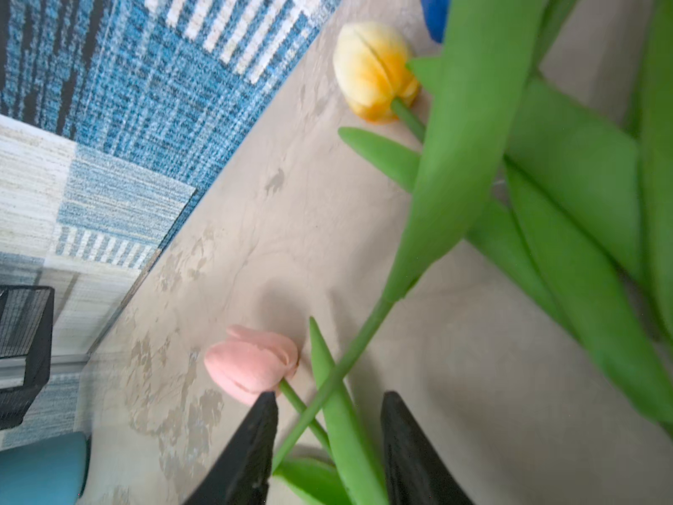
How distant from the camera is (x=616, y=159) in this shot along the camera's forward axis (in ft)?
0.232

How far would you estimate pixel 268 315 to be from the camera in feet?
0.595

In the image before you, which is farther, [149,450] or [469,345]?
[149,450]

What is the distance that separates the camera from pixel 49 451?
0.412m

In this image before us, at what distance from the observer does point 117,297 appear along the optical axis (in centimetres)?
48.4

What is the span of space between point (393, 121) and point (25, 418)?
0.899 metres

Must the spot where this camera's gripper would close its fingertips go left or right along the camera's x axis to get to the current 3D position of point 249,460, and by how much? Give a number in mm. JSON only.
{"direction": "left", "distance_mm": 17}

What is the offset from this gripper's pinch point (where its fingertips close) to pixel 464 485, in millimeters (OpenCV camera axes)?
(46, 22, 1)

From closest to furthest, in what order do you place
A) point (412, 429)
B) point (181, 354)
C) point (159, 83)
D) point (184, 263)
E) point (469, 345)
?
1. point (412, 429)
2. point (469, 345)
3. point (159, 83)
4. point (181, 354)
5. point (184, 263)

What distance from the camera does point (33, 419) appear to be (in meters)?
0.585

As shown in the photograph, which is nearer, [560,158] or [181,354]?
[560,158]

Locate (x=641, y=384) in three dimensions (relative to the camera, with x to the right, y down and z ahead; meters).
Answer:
(0.067, 0.027, 0.065)

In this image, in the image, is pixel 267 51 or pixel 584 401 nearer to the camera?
pixel 584 401

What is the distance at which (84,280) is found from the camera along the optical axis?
16.78 inches

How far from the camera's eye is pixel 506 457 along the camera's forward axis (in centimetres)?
8.9

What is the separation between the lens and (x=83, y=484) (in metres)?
0.429

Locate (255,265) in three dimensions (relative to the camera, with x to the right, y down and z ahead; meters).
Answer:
(-0.058, 0.009, 0.202)

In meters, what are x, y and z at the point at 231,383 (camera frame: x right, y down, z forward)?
(-0.050, 0.058, 0.133)

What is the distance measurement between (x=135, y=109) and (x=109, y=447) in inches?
15.91

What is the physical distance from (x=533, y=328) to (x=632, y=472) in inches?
1.40

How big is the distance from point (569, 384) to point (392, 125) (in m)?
0.115

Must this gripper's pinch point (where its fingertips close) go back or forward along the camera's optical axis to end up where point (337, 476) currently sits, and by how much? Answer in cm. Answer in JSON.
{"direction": "forward", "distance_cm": 2.6}

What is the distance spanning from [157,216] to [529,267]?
1.303 feet

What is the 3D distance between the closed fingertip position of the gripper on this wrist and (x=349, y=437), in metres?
0.024

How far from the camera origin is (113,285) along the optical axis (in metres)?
0.454

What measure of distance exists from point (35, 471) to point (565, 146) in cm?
65.9

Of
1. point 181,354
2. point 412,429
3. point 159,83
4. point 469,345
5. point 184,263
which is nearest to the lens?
point 412,429
